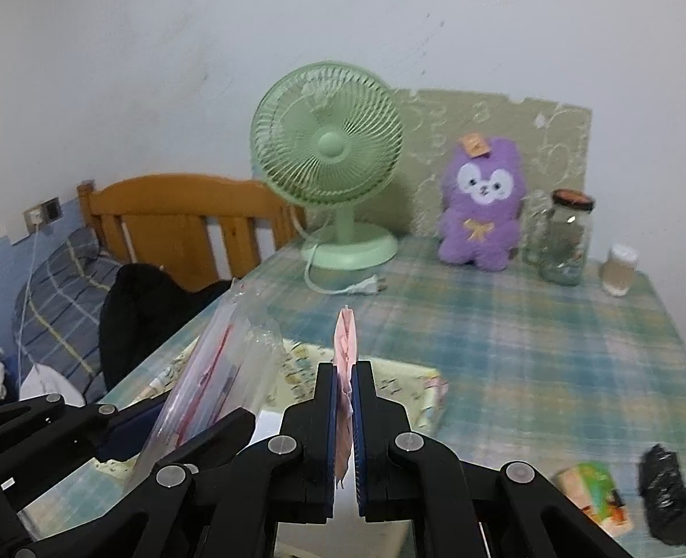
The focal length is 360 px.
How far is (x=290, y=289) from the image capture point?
0.54 m

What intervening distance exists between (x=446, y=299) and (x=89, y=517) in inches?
19.95

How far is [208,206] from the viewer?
835 mm

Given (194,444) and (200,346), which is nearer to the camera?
(194,444)

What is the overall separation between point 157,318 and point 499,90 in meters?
0.90

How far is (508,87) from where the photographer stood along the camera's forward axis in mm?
493

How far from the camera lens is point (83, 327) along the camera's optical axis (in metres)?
0.77

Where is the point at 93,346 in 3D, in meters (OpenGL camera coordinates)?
(-0.647, -0.172, -0.745)

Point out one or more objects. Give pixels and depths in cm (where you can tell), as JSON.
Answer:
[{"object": "green packet", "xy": [598, 498], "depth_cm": 17.0}, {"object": "plaid table", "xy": [517, 337], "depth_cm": 40.1}, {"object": "thin pink packet", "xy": [345, 342]}]

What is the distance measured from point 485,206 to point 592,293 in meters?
0.23

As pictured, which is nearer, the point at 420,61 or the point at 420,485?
the point at 420,485

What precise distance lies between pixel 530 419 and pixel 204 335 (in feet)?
1.00

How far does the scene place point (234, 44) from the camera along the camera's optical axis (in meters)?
0.63

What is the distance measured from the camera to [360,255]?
0.59 meters

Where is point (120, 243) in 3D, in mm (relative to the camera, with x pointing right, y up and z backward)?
(-797, 129, -1089)

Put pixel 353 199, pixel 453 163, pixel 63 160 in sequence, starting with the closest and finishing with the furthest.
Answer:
pixel 353 199 → pixel 453 163 → pixel 63 160

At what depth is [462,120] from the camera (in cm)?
55.4

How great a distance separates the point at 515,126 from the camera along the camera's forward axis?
521 mm
